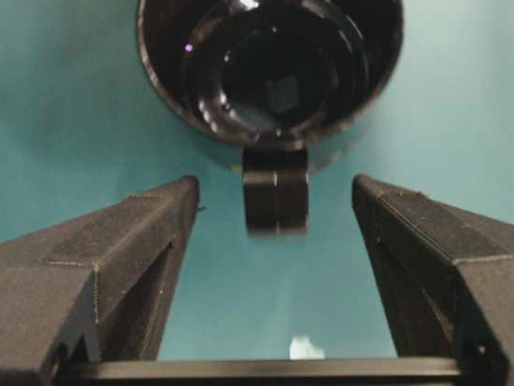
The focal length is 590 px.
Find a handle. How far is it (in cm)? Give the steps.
Location: (275, 199)
Opposite edges: (275, 149), (275, 232)
Span in pixels = 232 − 149 = 83 px
True span ≈ 2.1 cm
Distance from the camera = focal length × true span / span in pixels = 590 × 2.1 / 83 = 14.9 cm
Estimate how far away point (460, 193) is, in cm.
20.8
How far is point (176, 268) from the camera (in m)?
0.146
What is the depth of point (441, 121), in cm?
21.3
